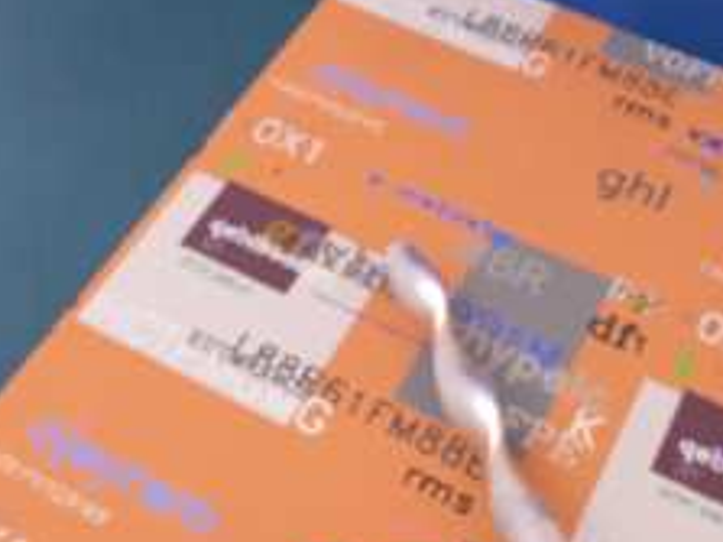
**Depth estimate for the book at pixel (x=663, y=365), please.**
About 18.4 cm

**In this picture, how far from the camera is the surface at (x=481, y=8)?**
About 22.7 cm

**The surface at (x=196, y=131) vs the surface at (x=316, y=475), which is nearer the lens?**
The surface at (x=316, y=475)

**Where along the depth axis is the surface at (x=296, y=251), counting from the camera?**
About 19.5 cm

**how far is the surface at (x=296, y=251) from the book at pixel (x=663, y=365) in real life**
About 6.2 cm

